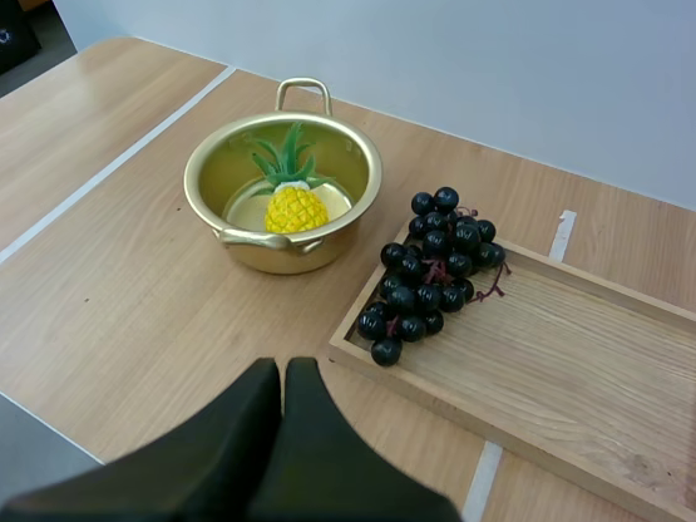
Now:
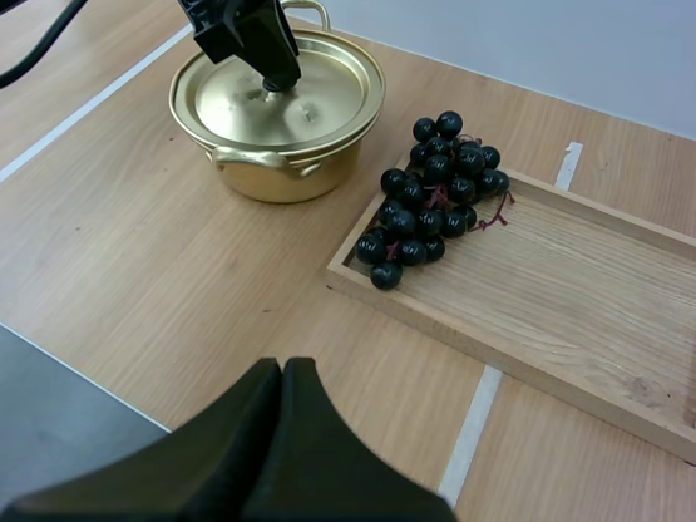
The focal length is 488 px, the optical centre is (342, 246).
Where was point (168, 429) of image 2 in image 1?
hidden
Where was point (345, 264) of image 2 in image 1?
[346, 338]
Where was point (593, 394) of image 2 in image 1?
[593, 474]
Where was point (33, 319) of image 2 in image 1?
[41, 393]
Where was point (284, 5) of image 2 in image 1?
[287, 84]
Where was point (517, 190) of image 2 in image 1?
[513, 261]
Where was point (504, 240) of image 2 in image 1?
[502, 311]
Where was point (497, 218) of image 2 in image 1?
[494, 290]
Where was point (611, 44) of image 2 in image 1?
[599, 119]
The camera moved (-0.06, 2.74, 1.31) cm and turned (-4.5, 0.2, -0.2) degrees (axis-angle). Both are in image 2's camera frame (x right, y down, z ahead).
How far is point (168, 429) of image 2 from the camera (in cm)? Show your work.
Match in image 1: hidden, so can't triangulate
Depth ≈ 30.2 cm
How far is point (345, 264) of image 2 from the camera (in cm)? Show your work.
Match in image 1: (346, 338)
Lens distortion: small
Corrected for the turn = (346, 338) rotated by (4.5, -0.2, 0.2) degrees = (344, 299)
Shift in y = 299 − 264 = 35 px
Pixels from centre = 299 − 246 = 53 px
Depth = (focal length × move down − pixels from centre × move ahead) ÷ shift = (488 × 2.74 − 53 × 1.31) ÷ 35 = (1337.12 − 69.43) ÷ 35 = 1267.69 ÷ 35 = 36.2 cm
